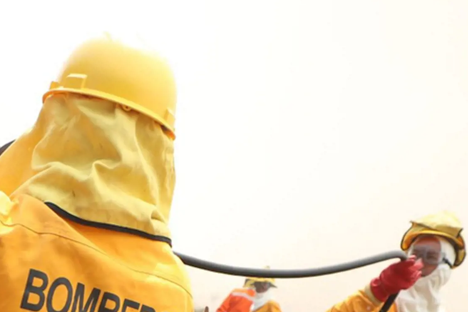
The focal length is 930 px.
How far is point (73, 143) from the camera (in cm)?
179.9
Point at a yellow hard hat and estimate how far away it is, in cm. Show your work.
Location: (121, 78)
Opposite edges: (67, 61), (174, 96)
Size in pixels = sqrt((174 - 67)^2 + (96 - 61)^2) = 113 px
Real size: about 22.2 cm
Distance from the camera = focal length * real size / size in pixels = 930 * 22.2 / 113 = 182.7 cm
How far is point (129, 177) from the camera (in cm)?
178.4
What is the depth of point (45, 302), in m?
1.676
